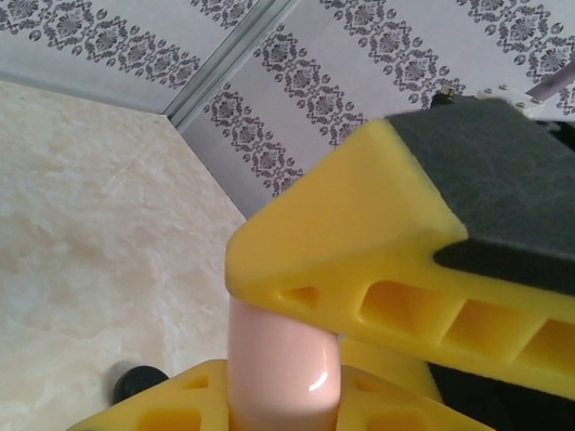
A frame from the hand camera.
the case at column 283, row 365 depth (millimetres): 67
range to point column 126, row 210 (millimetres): 458
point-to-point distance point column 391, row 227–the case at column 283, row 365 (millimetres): 29
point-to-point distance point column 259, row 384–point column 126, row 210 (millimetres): 428
